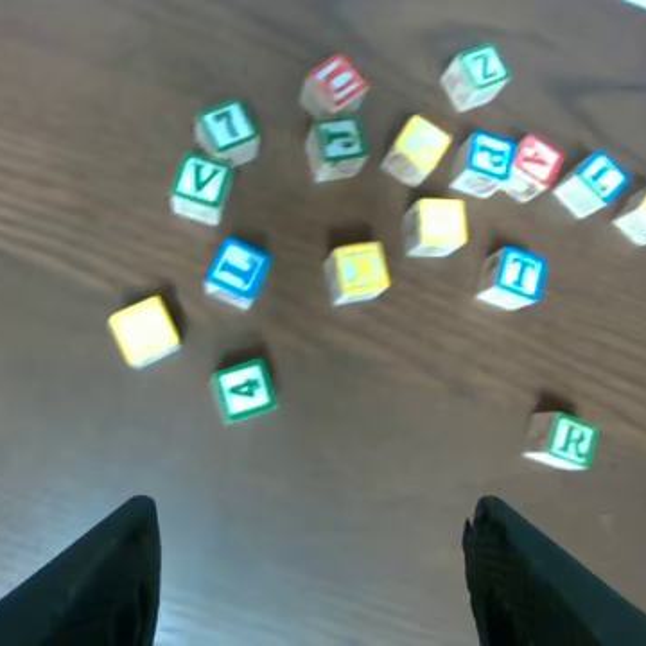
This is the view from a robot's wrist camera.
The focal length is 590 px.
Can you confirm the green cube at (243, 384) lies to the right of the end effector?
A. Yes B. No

B

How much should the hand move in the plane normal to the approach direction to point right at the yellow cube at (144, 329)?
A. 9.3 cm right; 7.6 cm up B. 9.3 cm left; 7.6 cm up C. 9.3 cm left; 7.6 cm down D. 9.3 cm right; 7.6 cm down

C

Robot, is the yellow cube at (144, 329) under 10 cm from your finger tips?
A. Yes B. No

B

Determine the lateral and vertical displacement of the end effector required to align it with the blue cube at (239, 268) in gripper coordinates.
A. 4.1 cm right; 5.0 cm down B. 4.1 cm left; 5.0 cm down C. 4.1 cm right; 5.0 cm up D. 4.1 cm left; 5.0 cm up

B

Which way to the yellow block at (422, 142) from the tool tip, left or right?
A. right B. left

A

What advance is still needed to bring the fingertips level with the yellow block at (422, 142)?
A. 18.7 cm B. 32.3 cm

B

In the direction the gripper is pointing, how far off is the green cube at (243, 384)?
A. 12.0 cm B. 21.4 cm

B

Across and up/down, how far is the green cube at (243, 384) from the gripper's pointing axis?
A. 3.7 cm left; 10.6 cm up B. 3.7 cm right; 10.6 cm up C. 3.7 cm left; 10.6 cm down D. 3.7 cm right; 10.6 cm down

C

